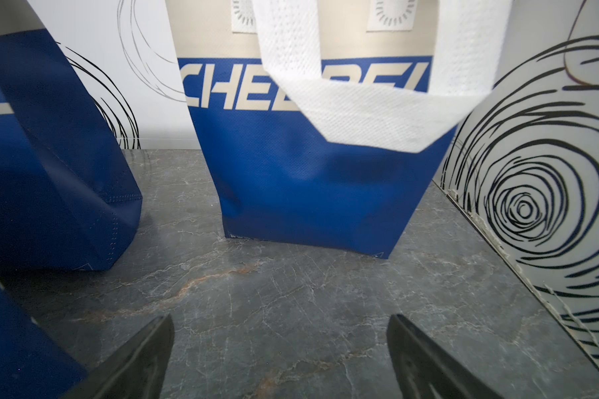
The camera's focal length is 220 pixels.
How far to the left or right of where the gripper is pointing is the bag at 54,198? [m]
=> Left 0.180 m.
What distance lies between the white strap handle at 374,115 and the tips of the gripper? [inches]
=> About 3.7 in.
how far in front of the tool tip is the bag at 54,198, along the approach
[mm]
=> About 94 mm.
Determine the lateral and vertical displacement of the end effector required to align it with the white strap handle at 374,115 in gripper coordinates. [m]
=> Right 0.039 m, up 0.075 m.
